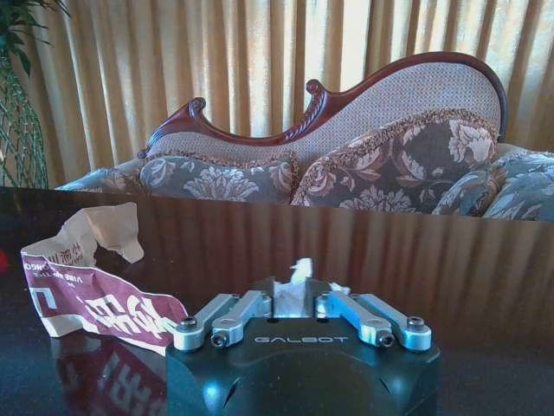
Looking at this photo, is the spot at pixel (539, 402) or the spot at pixel (229, 162) farther from where the picture was taken?
the spot at pixel (229, 162)
Depth estimate for the spot at pixel (406, 92), please.
1.40 meters
the camera and the spot at pixel (91, 63) less than 4 meters apart?
yep
What's the extra depth of the spot at pixel (306, 120) beyond the spot at pixel (486, 155)?
0.37 meters
